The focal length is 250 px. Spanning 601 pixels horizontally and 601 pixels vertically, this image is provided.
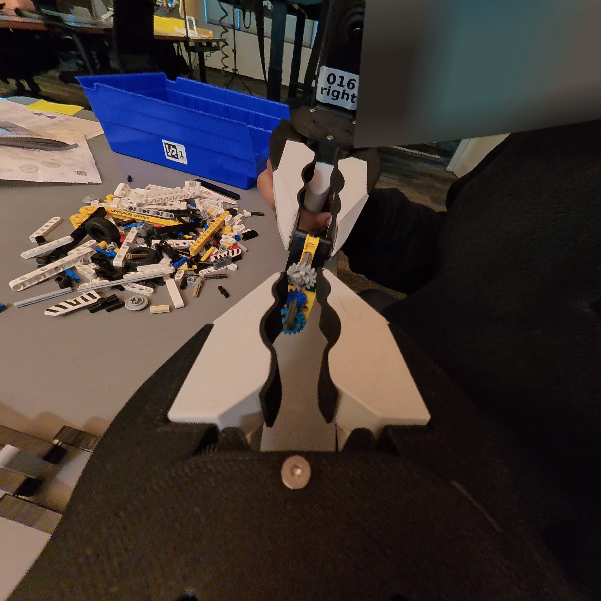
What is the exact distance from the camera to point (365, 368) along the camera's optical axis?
0.078 m

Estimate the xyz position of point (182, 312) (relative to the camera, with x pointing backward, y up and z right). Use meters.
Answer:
(-0.245, -0.012, -0.114)

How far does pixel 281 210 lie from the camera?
0.171 metres

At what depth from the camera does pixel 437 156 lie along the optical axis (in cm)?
398.4

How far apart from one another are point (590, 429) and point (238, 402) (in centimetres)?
19.1

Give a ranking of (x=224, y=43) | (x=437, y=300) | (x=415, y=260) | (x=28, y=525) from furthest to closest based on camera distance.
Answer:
(x=224, y=43), (x=415, y=260), (x=437, y=300), (x=28, y=525)

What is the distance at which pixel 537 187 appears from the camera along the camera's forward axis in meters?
0.199

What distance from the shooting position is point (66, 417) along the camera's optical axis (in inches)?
6.69

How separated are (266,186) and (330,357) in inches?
7.91

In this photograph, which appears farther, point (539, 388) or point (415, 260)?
point (415, 260)

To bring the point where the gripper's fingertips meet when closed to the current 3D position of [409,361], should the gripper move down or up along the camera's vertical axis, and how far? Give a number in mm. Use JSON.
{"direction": "down", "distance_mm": 34}

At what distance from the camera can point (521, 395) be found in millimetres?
166

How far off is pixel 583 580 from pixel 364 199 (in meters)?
0.244

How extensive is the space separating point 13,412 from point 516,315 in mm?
356

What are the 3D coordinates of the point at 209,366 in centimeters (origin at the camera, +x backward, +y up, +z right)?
(-7.8, -2.0, -2.8)

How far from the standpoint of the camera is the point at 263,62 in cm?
127.6

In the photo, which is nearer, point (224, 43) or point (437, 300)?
point (437, 300)

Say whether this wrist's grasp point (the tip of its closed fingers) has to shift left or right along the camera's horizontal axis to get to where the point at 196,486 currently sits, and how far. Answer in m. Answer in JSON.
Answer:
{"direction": "left", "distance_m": 0.020}

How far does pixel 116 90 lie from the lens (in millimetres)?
378

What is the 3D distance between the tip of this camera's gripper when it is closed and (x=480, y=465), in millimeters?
117

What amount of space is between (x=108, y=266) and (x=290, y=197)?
21.1 cm

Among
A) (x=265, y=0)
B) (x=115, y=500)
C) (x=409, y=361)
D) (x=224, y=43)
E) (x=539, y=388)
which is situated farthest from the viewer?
(x=224, y=43)

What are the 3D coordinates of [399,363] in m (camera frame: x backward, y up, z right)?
(-0.079, -0.020, 0.031)

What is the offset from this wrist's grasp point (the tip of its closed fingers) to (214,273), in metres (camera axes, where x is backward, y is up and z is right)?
(-0.135, 0.016, -0.098)

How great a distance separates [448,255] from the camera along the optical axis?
10.44 inches

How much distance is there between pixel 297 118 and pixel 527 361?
25.4cm

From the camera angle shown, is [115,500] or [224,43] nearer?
[115,500]
